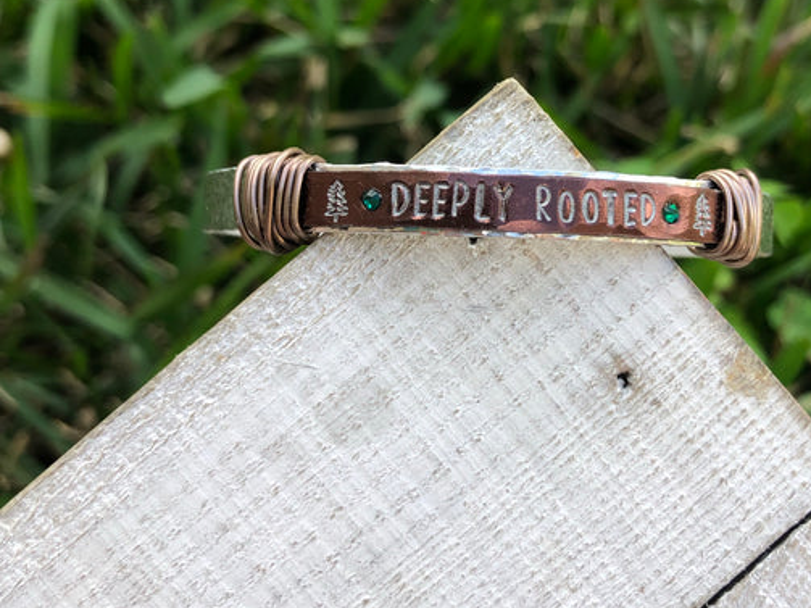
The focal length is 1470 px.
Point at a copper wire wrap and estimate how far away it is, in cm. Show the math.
Position in the image: (273, 199)
Edge pixels: (266, 252), (278, 154)
Size in pixels = √((278 - 266)² + (252 - 154)²) = 99 px
Real size ≈ 1.1 cm
Distance = focal length × real size / size in pixels = 1470 × 1.1 / 99 = 16.3 cm
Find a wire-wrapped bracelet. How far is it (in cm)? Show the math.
Position in the image: (489, 202)
Edge pixels: (208, 192), (769, 216)
Size in pixels = √((769 - 208)² + (216 - 192)²) = 562 px
Real size ≈ 6.1 cm
Distance = focal length × real size / size in pixels = 1470 × 6.1 / 562 = 16.0 cm
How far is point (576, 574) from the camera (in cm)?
15.7
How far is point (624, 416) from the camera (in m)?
0.160
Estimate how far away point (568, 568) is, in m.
0.157
